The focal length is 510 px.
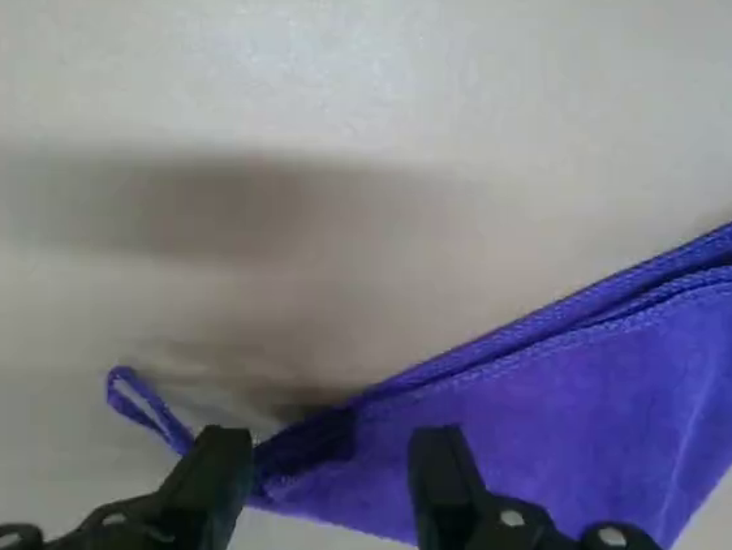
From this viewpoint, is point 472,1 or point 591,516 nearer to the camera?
point 472,1

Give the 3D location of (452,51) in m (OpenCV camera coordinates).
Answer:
(0.027, -0.071, 0.160)

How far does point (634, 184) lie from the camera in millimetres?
181

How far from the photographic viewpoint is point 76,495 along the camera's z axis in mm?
181

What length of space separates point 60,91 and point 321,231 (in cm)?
8.7

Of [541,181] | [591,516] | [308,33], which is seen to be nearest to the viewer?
[308,33]

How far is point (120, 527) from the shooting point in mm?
90

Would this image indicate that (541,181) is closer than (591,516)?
Yes

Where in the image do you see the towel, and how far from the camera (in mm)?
[569, 398], 186 mm

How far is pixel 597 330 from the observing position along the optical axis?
0.181m

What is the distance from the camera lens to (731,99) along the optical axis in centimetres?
17.8

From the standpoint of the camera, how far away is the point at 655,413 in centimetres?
18.8

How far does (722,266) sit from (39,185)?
230mm

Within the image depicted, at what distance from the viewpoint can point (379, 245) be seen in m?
0.173

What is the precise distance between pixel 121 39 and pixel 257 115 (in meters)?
0.043

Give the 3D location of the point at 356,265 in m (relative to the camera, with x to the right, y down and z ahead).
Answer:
(-0.003, -0.003, 0.174)

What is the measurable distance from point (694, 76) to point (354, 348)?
0.496ft

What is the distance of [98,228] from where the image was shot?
158mm
